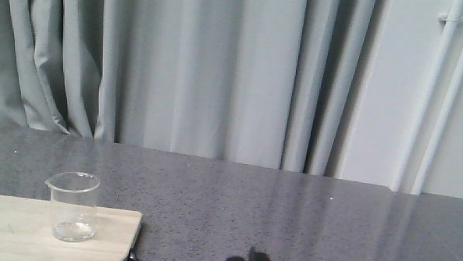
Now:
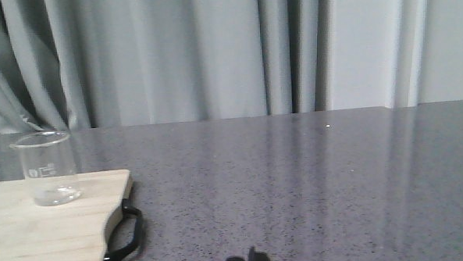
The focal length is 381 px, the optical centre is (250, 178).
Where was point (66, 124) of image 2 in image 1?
[92, 133]
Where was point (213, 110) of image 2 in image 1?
[230, 152]
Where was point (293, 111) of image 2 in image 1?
[304, 170]
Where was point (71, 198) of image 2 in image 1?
[86, 237]
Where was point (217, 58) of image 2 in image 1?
[246, 107]
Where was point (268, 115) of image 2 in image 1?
[280, 170]
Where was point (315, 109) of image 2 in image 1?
[325, 174]
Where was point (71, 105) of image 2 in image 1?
[101, 118]
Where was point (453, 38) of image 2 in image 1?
out of view
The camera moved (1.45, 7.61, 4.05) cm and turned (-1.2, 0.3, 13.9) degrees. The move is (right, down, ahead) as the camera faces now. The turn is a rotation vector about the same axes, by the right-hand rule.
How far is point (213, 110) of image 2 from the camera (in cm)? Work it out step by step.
Match in image 1: (230, 152)
Lens distortion: small
Without the rotation = (230, 152) rotated by (1.2, -0.3, -13.9) degrees = (221, 150)
Disparity in y = 150 − 110 = 40 px
Pixels from centre = 150 − 178 = -28 px
Depth = (focal length × move down − pixels from centre × move ahead) ÷ disparity = (381 × 7.61 − (-28) × 4.05) ÷ 40 = (2899.41 − (-113.4)) ÷ 40 = 3012.81 ÷ 40 = 75.3 cm
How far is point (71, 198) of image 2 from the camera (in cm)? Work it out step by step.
Match in image 1: (86, 237)
Lens distortion: small
Without the rotation = (86, 237) rotated by (1.2, -0.3, -13.9) degrees = (102, 267)
Disparity in y = 267 − 198 = 69 px
Pixels from centre = 267 − 178 = 89 px
Depth = (focal length × move down − pixels from centre × move ahead) ÷ disparity = (381 × 7.61 − 89 × 4.05) ÷ 69 = (2899.41 − 360.45) ÷ 69 = 2538.96 ÷ 69 = 36.8 cm
